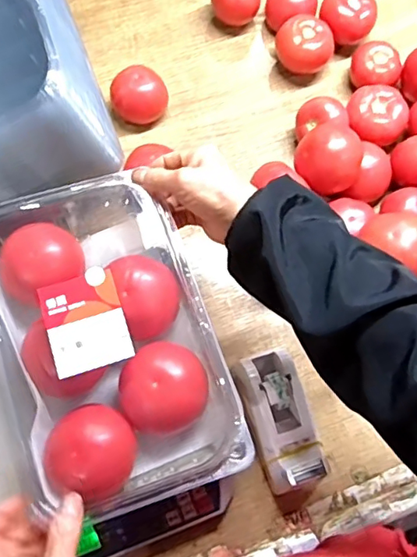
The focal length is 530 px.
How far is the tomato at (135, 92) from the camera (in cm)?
69.0
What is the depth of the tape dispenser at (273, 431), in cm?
53.9
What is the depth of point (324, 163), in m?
0.58
